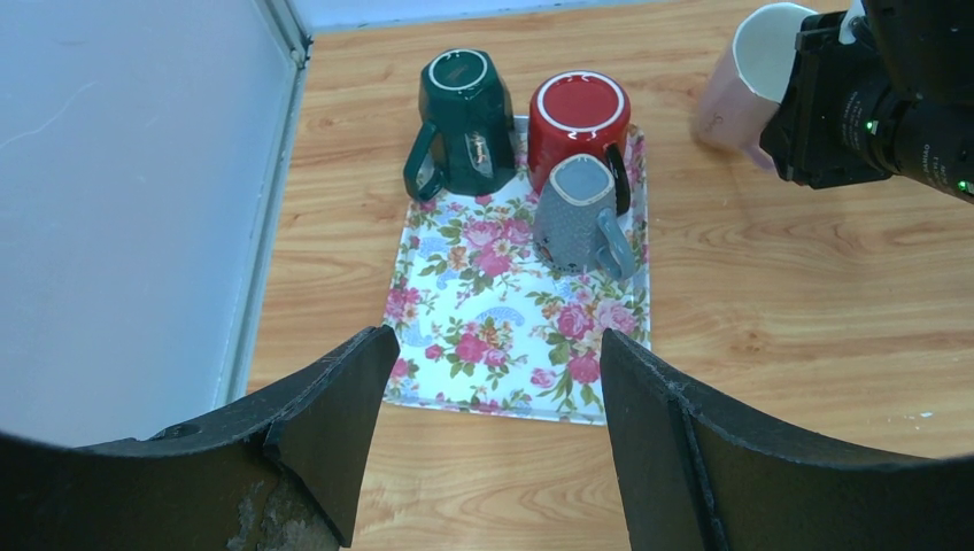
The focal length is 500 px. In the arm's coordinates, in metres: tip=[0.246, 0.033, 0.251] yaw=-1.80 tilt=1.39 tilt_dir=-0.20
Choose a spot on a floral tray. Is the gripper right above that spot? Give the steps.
Floral tray: at (499, 321)
Spot straight below the gripper: (525, 462)
Gap right in the picture: about -0.021 m
Gap up in the picture: about 0.111 m
Picture right, in the arm's axes = (cos(yaw), sin(yaw)) = (cos(-1.80), sin(-1.80)) = (-0.227, -0.974)
Picture up, in the arm's axes = (-sin(yaw), cos(yaw)) = (0.974, -0.227)
Move = gap right * picture right + gap up * picture up = -0.021 * (-0.227, -0.974) + 0.111 * (0.974, -0.227) = (0.113, -0.005) m
New position = tip + move = (0.246, 0.033) + (0.113, -0.005) = (0.359, 0.028) m
Distance to move = sqrt(0.113^2 + (-0.005)^2) = 0.113 m
Lined up (within 0.02 m)? 0.113 >= 0.02, so no
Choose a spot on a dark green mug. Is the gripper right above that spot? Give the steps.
Dark green mug: at (461, 155)
Spot straight below the gripper: (525, 462)
Gap right in the picture: about -0.050 m
Gap up in the picture: about 0.243 m
Picture right, in the arm's axes = (cos(yaw), sin(yaw)) = (cos(-1.80), sin(-1.80)) = (-0.227, -0.974)
Picture up, in the arm's axes = (-sin(yaw), cos(yaw)) = (0.974, -0.227)
Move = gap right * picture right + gap up * picture up = -0.050 * (-0.227, -0.974) + 0.243 * (0.974, -0.227) = (0.248, -0.006) m
New position = tip + move = (0.246, 0.033) + (0.248, -0.006) = (0.494, 0.027) m
Distance to move = sqrt(0.248^2 + (-0.006)^2) = 0.248 m
Lined up (within 0.02 m)? 0.248 >= 0.02, so no
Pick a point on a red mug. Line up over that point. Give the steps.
Red mug: at (579, 111)
Spot straight below the gripper: (525, 462)
Gap right in the picture: about 0.051 m
Gap up in the picture: about 0.253 m
Picture right, in the arm's axes = (cos(yaw), sin(yaw)) = (cos(-1.80), sin(-1.80)) = (-0.227, -0.974)
Picture up, in the arm's axes = (-sin(yaw), cos(yaw)) = (0.974, -0.227)
Move = gap right * picture right + gap up * picture up = 0.051 * (-0.227, -0.974) + 0.253 * (0.974, -0.227) = (0.235, -0.107) m
New position = tip + move = (0.246, 0.033) + (0.235, -0.107) = (0.481, -0.074) m
Distance to move = sqrt(0.235^2 + (-0.107)^2) = 0.258 m
Lined up already (within 0.02 m)? 0.258 >= 0.02, so no
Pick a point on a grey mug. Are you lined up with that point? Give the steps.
Grey mug: at (579, 238)
Spot straight below the gripper: (525, 462)
Gap right in the picture: about 0.046 m
Gap up in the picture: about 0.155 m
Picture right, in the arm's axes = (cos(yaw), sin(yaw)) = (cos(-1.80), sin(-1.80)) = (-0.227, -0.974)
Picture up, in the arm's axes = (-sin(yaw), cos(yaw)) = (0.974, -0.227)
Move = gap right * picture right + gap up * picture up = 0.046 * (-0.227, -0.974) + 0.155 * (0.974, -0.227) = (0.141, -0.080) m
New position = tip + move = (0.246, 0.033) + (0.141, -0.080) = (0.387, -0.047) m
Distance to move = sqrt(0.141^2 + (-0.080)^2) = 0.162 m
Lined up (within 0.02 m)? 0.162 >= 0.02, so no
